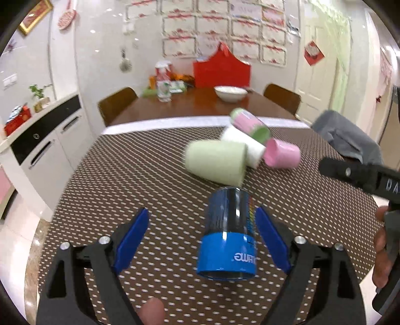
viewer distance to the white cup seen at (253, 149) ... 296 mm.
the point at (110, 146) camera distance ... 401 mm.
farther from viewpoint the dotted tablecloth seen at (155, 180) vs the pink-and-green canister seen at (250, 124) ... The pink-and-green canister.
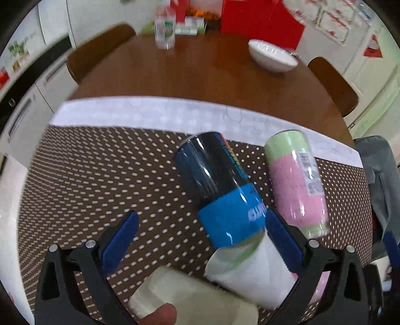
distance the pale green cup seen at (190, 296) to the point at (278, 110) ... 348 mm.
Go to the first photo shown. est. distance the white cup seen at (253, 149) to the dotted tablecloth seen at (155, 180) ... 205 mm.
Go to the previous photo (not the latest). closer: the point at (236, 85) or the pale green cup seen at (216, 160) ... The pale green cup seen at (216, 160).
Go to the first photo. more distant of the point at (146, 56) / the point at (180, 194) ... The point at (146, 56).
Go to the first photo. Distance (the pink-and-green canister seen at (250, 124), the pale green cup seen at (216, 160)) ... 180 mm.
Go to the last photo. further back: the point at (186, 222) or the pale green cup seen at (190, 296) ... The point at (186, 222).
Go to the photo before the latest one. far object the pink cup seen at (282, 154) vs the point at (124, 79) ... The point at (124, 79).
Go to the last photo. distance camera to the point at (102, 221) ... 165 mm.
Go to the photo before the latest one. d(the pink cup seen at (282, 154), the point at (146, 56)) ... 1251 mm.
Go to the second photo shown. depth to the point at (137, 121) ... 236 mm.
